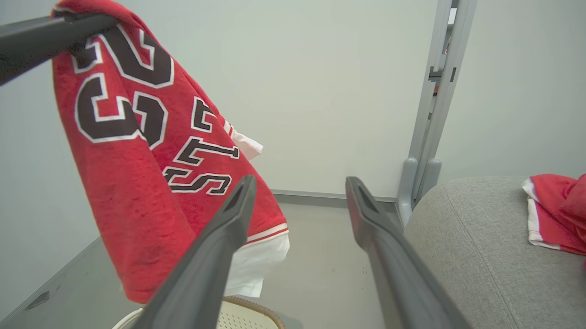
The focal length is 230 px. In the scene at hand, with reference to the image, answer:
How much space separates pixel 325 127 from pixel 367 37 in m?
0.25

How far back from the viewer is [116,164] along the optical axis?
0.429 ft

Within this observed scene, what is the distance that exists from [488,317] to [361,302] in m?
0.35

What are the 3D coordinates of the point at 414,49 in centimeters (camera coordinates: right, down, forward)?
(29.2, -27.8, 53.5)

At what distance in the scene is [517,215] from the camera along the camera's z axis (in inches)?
11.37

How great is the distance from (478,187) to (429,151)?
30.6cm

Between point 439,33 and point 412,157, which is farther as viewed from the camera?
point 412,157

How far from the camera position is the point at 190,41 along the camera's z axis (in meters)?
0.62

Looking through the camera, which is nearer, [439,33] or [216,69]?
[439,33]

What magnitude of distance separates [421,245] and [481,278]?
0.12m

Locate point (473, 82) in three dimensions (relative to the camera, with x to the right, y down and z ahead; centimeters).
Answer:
(44.3, -20.1, 53.9)

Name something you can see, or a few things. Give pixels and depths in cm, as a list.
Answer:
- jersey (138,183): 13.4 cm

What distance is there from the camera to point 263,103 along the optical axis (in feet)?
2.20

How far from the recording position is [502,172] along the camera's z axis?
24.52 inches

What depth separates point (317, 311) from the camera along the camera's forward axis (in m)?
0.51

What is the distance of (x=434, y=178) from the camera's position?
0.66 metres

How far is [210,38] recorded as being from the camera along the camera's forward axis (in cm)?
60.7

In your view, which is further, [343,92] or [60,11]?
[343,92]
